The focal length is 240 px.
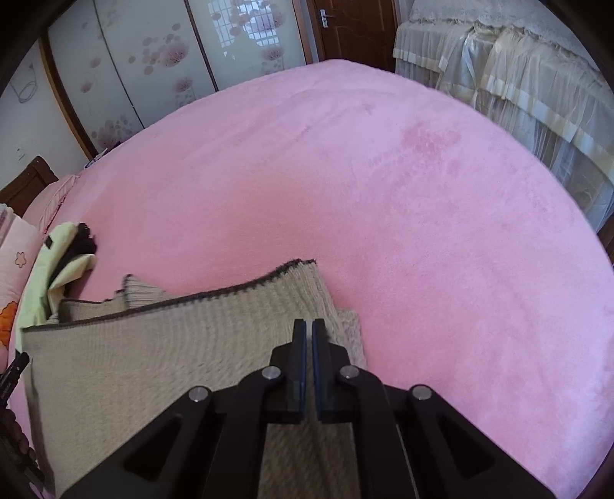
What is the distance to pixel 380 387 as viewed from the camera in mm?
69

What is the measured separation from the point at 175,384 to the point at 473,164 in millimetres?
357

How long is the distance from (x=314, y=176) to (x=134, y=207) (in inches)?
12.51

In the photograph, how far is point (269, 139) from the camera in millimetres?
325

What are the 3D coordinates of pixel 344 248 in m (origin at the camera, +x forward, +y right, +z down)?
(0.178, 0.028, -0.011)

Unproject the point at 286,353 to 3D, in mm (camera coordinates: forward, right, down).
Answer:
(94, -9, 38)

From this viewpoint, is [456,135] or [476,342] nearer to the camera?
[476,342]

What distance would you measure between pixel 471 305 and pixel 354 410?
11.7 centimetres

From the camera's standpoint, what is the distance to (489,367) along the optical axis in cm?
10.3

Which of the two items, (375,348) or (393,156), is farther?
(393,156)

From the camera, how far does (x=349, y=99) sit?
0.377 m

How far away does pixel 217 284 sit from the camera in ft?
0.602

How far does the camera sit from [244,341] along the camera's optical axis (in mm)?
142

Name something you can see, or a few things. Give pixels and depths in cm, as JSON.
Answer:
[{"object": "ribbed tan sweater", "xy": [154, 346], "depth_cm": 15.0}]

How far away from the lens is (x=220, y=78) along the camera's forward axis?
1.211 metres

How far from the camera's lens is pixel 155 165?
0.410 m

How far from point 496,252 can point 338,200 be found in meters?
0.149

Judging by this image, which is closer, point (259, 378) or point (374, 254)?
point (259, 378)
